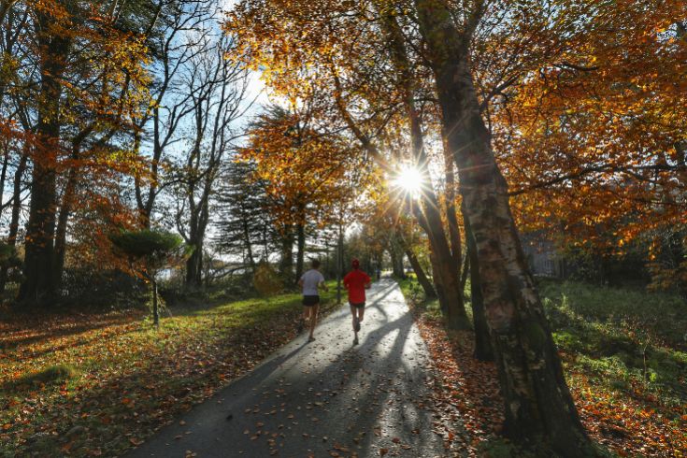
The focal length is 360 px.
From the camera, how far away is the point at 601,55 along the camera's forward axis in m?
6.46

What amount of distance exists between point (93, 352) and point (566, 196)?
36.4 ft

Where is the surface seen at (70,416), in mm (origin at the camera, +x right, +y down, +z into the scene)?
(-3576, 2455, 4750)

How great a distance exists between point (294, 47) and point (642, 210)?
315 inches

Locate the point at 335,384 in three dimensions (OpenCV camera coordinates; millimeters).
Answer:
(-146, 2710, 6312)

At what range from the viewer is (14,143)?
386 inches

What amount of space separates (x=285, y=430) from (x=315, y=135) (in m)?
6.11

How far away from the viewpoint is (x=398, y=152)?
42.9 ft

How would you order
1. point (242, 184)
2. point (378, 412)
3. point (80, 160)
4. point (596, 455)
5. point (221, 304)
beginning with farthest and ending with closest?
point (242, 184) → point (221, 304) → point (80, 160) → point (378, 412) → point (596, 455)

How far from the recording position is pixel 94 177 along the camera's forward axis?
11.4 m

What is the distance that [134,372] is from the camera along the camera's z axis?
654cm

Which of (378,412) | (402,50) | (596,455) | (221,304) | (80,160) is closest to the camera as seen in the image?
(596,455)

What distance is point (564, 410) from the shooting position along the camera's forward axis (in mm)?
3994

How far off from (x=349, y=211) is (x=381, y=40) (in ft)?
20.4

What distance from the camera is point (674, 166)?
625 cm

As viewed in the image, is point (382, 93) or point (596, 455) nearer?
point (596, 455)

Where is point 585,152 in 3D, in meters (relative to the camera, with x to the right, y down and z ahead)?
(5.36, -1.69, 8.03)

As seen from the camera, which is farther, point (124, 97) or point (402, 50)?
point (124, 97)

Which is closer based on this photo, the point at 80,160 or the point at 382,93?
the point at 382,93

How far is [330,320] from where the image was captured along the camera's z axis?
13234 mm

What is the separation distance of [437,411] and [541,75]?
254 inches

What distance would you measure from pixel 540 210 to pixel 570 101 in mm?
2951

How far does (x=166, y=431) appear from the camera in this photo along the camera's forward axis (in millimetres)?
4516
